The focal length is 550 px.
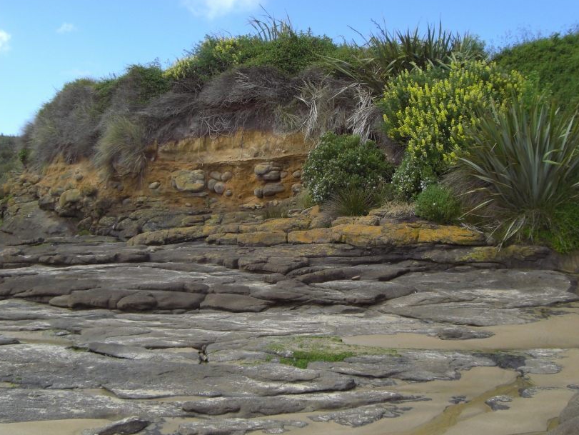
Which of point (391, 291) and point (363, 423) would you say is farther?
point (391, 291)

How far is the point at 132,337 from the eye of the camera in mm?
5613

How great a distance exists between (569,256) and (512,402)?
422 centimetres

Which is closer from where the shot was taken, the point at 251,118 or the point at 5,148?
the point at 251,118

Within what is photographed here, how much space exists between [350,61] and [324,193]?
4284 mm

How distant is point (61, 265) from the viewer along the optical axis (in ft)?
29.9

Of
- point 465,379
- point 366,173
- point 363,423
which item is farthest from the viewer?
point 366,173

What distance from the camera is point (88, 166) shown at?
14202 millimetres

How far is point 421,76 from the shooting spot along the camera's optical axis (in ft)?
34.8

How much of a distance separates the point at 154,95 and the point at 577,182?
1012cm

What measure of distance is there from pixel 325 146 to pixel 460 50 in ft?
14.7

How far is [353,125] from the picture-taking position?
38.7 feet

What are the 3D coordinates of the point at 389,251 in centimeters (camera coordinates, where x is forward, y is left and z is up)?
(811, -144, -49)

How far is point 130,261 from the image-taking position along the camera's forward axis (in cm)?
904

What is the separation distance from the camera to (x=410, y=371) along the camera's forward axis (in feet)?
15.4

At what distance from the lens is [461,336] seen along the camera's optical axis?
5.69m

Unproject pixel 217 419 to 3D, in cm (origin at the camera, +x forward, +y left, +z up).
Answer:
(378, 49, -136)

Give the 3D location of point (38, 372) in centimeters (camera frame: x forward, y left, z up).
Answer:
(459, 209, -129)

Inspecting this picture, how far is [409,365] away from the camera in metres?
4.84

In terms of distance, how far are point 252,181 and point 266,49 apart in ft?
12.6

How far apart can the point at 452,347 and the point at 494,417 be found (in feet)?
5.10

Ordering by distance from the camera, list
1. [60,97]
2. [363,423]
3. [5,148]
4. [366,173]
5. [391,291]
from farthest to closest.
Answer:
1. [5,148]
2. [60,97]
3. [366,173]
4. [391,291]
5. [363,423]

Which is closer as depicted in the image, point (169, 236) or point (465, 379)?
point (465, 379)
